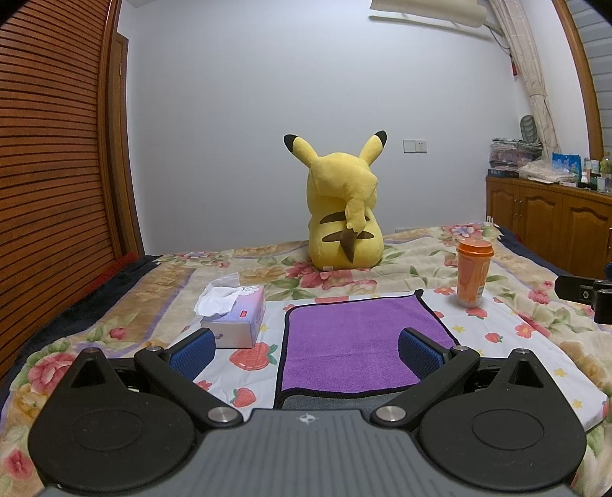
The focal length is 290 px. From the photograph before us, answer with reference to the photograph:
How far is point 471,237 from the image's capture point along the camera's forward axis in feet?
3.346

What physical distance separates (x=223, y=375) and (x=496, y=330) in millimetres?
479

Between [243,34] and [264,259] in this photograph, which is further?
[243,34]

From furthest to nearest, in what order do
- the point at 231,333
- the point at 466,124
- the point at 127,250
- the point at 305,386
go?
the point at 466,124 → the point at 127,250 → the point at 231,333 → the point at 305,386

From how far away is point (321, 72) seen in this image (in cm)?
152.2

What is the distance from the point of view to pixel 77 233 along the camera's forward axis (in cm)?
61.9

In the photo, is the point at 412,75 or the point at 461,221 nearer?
the point at 412,75

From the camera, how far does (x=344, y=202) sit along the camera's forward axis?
2.628 feet

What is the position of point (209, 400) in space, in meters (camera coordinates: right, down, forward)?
(-0.026, 0.035, 0.065)

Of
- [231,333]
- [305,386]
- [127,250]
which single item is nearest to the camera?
[305,386]

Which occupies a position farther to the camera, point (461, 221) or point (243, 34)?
point (461, 221)

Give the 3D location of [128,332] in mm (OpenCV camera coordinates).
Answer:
(-392, 148, 514)

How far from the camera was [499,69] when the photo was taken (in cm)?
144.1

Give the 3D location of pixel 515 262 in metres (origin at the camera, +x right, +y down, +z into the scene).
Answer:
(0.683, -0.006, 0.763)

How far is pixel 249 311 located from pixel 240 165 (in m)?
1.455

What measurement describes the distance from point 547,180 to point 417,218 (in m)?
0.948

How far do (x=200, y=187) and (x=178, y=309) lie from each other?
1318mm

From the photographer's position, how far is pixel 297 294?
2.362 feet

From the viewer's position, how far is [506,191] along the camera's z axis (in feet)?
5.023

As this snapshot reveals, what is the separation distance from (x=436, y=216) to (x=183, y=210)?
1751 mm

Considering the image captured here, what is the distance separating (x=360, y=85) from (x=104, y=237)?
167.4cm

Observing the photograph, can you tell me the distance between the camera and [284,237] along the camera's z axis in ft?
6.104

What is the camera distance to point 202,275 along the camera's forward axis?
2.833ft
